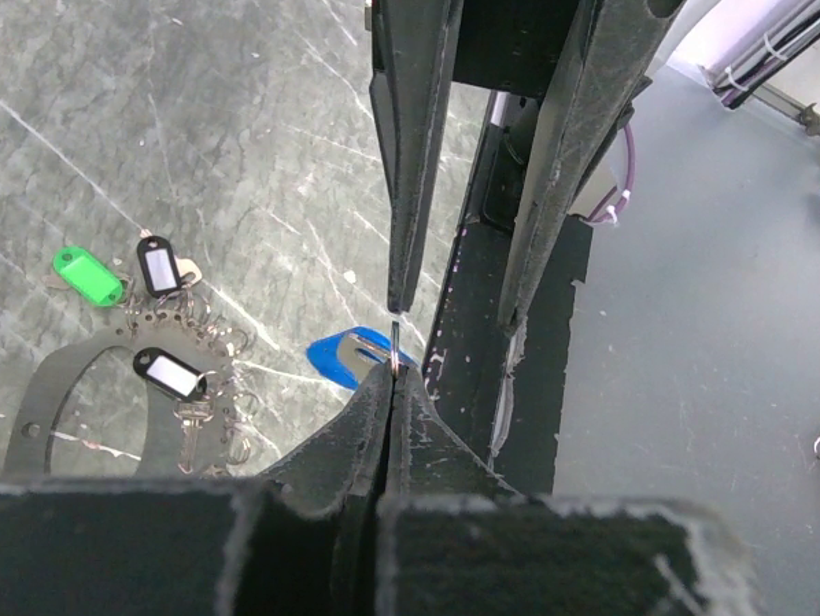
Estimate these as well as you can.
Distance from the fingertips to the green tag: 0.32m.
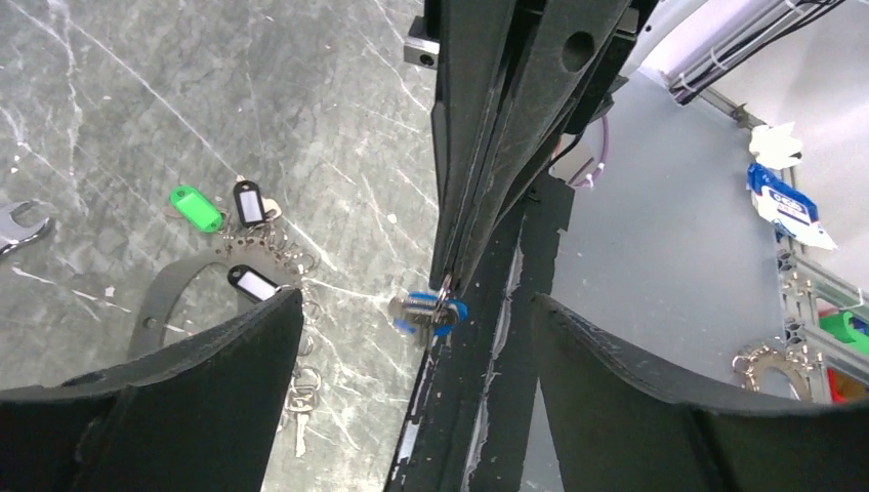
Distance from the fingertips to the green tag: 0.31m.
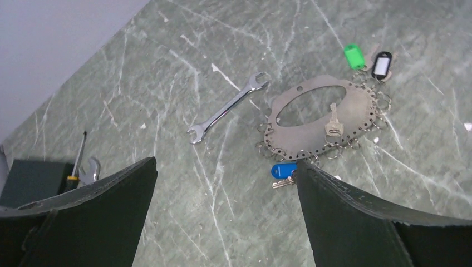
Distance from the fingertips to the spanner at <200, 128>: 0.28m.
